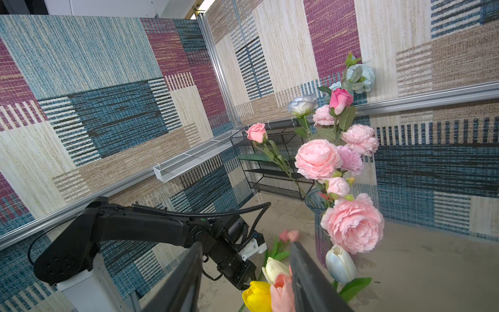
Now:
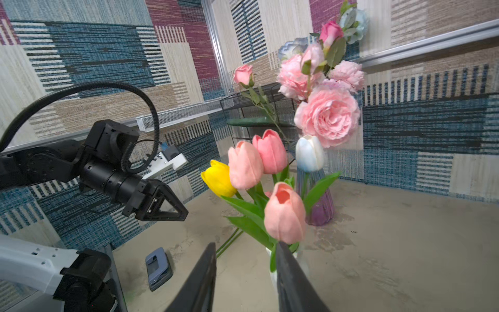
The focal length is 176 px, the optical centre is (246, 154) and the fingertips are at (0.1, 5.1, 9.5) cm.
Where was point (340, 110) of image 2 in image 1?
[367, 225]
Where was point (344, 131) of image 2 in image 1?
[371, 242]
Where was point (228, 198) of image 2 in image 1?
out of view
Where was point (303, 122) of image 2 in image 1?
[331, 230]
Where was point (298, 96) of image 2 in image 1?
[318, 180]
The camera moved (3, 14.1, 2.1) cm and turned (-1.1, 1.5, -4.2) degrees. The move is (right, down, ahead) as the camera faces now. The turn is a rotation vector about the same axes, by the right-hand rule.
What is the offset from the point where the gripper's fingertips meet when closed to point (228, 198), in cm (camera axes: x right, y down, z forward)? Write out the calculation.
Same point in image 1: out of view, so can't triangulate
Estimated depth ≈ 19.8 cm
Right of the camera ≈ -2.1 cm
Down from the camera ≈ 4.6 cm
Offset = (right, down, depth) − fingertips = (-2.1, 4.6, 19.8) − (0.1, 5.1, 9.5) = (-2.2, -0.5, 10.3) cm
Is that point where the fingertips would close? no
